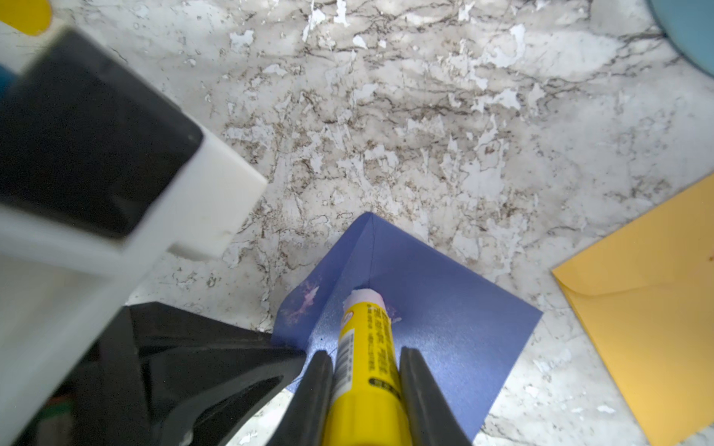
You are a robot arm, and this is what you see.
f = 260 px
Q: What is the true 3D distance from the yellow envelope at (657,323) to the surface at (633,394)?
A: 3.9 cm
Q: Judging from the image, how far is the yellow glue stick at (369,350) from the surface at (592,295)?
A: 14.2 cm
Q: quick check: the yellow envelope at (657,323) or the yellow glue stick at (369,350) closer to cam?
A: The yellow glue stick
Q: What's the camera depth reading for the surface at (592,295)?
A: 14.2 cm
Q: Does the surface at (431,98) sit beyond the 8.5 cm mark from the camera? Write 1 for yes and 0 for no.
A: 1
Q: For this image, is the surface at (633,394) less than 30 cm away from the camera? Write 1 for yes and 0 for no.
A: 1
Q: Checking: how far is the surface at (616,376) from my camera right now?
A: 14.1 cm
